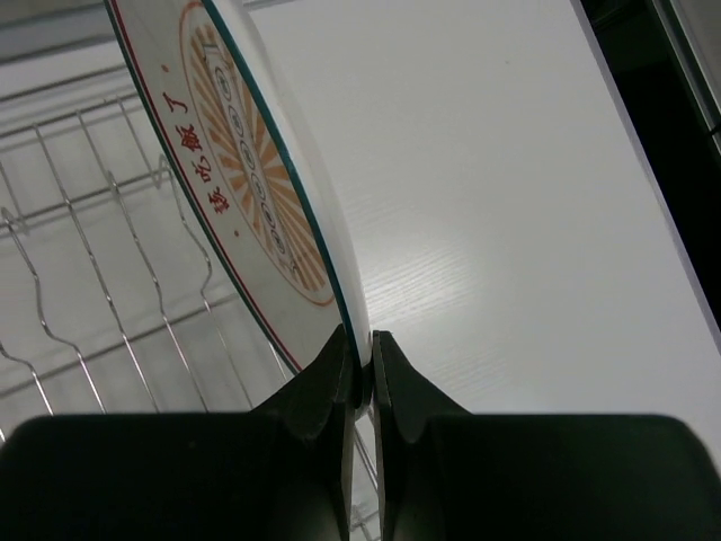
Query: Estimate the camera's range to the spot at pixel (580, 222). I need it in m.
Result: 0.424 m.
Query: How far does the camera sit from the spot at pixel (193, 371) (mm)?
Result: 338 mm.
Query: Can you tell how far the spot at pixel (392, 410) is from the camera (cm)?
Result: 8.1 cm.
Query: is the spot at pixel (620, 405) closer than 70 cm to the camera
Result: Yes.
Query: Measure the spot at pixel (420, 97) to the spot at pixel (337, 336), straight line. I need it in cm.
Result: 33.4 cm.
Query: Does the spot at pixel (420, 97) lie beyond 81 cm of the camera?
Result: No.
